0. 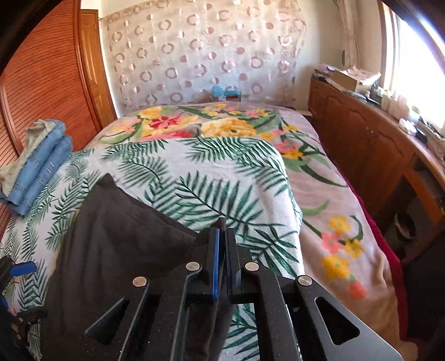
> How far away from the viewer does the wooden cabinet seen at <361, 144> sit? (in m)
0.93 m
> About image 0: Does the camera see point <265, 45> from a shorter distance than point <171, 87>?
yes
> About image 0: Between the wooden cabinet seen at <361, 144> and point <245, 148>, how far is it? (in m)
1.19 m
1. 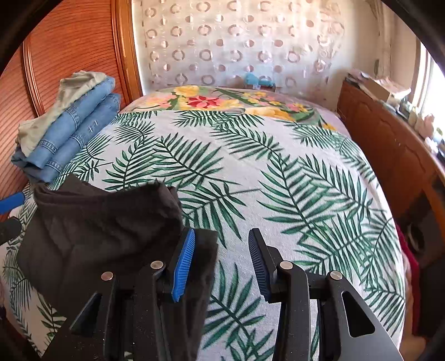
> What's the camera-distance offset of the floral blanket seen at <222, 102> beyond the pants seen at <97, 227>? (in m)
0.88 m
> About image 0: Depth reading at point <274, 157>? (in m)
0.27 m
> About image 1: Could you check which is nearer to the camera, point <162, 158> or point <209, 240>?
point <209, 240>
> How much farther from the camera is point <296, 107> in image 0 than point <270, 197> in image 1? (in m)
1.54 m
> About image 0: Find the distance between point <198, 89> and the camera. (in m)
1.72 m
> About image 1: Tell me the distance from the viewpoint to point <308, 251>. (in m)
0.14 m
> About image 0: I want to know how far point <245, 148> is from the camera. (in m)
0.29 m
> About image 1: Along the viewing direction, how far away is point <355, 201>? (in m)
0.17 m
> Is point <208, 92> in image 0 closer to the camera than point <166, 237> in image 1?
no
